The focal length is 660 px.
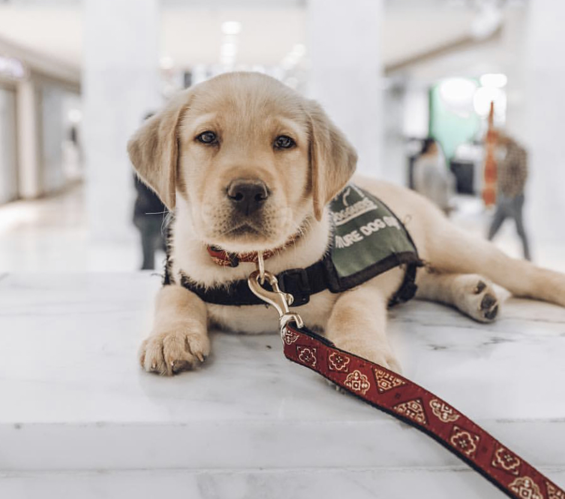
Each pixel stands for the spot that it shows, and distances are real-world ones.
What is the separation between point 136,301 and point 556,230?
9279 millimetres

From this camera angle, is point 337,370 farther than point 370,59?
No

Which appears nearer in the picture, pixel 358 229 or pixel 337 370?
pixel 337 370

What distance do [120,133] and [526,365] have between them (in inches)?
376

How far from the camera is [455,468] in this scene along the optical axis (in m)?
1.20

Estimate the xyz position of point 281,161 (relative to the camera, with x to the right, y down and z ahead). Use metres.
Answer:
(0.00, -0.22, 1.62)

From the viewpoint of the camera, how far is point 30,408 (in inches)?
49.6

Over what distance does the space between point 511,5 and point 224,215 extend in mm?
10775

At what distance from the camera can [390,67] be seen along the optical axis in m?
21.2

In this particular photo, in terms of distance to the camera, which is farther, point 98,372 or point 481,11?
point 481,11

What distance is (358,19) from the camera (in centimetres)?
1014

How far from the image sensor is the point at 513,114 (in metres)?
11.3

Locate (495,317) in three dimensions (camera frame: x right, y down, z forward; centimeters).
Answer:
(62, 20, 190)

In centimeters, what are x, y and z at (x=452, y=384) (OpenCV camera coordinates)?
(36, 29, 139)

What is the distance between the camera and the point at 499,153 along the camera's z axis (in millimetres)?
10023

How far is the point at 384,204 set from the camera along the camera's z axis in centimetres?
216

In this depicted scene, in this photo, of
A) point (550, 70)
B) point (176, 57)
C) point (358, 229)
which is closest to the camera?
point (358, 229)

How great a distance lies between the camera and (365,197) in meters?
2.09

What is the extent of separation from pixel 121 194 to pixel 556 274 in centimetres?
894

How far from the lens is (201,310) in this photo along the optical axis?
68.3 inches

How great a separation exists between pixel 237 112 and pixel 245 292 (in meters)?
0.45

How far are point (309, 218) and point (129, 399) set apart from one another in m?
0.70

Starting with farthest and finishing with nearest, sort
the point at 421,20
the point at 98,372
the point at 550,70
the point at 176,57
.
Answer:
the point at 176,57 > the point at 421,20 > the point at 550,70 > the point at 98,372
